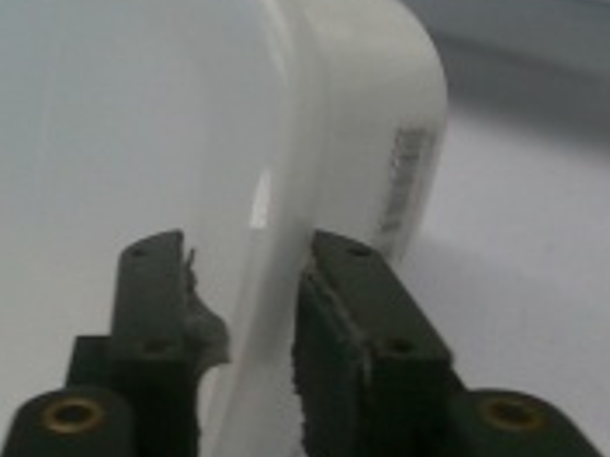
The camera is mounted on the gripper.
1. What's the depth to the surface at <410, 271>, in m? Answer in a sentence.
From the viewpoint of this photo, the surface at <410, 271> is 0.193m away.
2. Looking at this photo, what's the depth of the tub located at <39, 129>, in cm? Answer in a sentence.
The distance between the lens and the tub located at <39, 129> is 13.5cm.
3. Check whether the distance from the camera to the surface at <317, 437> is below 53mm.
nope
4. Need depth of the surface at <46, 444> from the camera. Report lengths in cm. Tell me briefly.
The camera is separated from the surface at <46, 444> by 6.1cm.
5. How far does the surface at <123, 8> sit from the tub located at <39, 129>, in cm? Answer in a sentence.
A straight line from the tub located at <39, 129> to the surface at <123, 8> would be 3.2cm long.
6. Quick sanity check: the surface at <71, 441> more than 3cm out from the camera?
yep
